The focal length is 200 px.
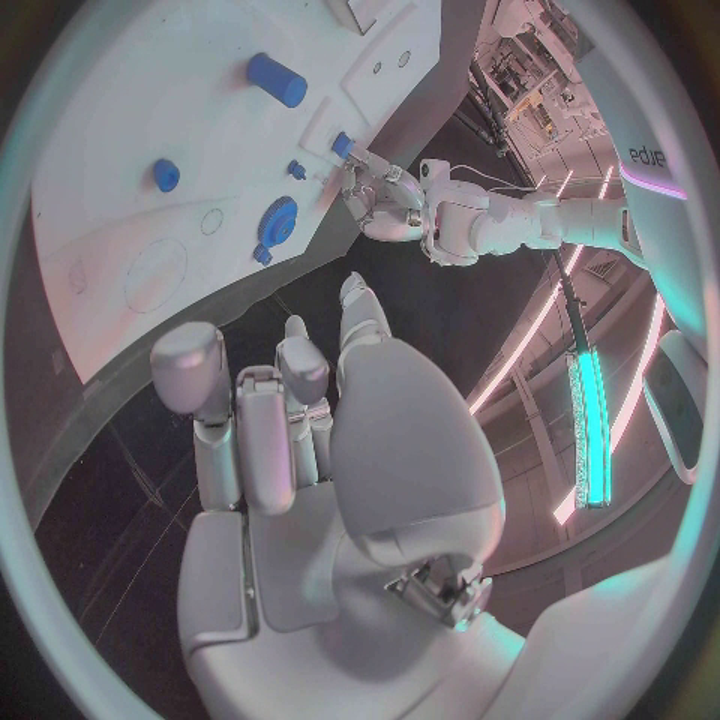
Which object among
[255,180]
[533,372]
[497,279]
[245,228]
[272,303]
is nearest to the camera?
[255,180]

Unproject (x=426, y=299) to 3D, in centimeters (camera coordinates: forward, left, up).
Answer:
(104.5, -40.2, 26.5)

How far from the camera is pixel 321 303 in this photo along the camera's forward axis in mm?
997

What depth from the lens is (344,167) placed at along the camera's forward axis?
9.91 inches

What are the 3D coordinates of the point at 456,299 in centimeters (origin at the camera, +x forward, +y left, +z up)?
(105.7, -59.7, 28.0)

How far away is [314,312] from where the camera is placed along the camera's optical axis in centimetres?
100.1

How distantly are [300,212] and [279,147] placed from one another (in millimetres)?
128

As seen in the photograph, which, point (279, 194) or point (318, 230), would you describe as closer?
point (279, 194)

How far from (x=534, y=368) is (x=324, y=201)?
12.208 feet

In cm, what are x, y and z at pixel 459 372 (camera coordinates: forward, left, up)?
(117.3, -67.2, -6.6)

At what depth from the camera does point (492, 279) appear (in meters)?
1.035

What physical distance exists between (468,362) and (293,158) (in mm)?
1282

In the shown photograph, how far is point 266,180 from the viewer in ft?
0.534

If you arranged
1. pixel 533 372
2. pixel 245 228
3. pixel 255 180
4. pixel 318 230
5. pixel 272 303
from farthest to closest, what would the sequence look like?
1. pixel 533 372
2. pixel 272 303
3. pixel 318 230
4. pixel 245 228
5. pixel 255 180

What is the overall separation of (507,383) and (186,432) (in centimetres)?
356.4

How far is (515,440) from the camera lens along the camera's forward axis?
2.041 meters

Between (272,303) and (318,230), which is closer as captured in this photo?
(318,230)

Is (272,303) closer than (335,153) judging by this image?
No

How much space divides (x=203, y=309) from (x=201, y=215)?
127 millimetres

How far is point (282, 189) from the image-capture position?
0.643ft

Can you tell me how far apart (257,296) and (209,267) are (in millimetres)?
180

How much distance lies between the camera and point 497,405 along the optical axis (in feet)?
8.395

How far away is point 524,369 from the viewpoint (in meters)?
2.572
